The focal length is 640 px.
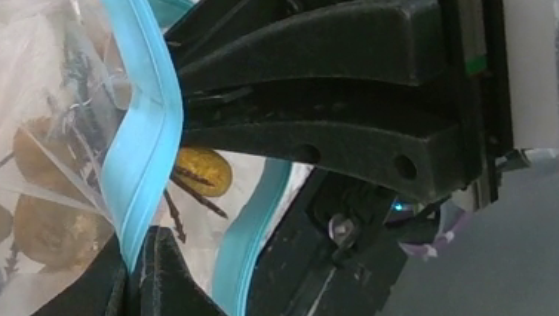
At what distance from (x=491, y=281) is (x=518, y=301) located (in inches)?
1.90

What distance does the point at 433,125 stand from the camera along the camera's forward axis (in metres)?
0.17

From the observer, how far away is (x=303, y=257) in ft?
1.74

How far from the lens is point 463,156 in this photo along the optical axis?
0.18 m

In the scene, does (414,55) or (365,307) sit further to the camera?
(365,307)

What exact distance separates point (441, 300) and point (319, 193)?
0.17m

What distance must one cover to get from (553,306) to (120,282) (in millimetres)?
736

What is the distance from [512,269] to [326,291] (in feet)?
0.89

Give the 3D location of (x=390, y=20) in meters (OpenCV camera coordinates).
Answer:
(0.026, -0.033, 0.160)

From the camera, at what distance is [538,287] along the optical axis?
743 millimetres

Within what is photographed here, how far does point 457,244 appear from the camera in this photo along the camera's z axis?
0.66 metres

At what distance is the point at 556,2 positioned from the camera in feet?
0.40

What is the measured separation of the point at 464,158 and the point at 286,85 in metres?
0.06

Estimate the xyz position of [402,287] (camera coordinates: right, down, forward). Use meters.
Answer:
(0.106, 0.115, 0.597)

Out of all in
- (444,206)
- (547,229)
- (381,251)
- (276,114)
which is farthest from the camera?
(547,229)

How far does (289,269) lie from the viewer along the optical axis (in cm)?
51.8

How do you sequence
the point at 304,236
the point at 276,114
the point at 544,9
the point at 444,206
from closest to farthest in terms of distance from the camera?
the point at 544,9 → the point at 276,114 → the point at 304,236 → the point at 444,206

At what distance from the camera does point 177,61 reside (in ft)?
0.69

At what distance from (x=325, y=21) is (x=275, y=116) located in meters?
0.04

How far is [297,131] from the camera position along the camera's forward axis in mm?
195

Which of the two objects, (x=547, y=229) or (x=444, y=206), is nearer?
(x=444, y=206)

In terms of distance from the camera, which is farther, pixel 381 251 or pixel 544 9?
pixel 381 251

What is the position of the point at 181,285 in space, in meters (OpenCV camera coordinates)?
(-0.016, 0.021, 0.103)
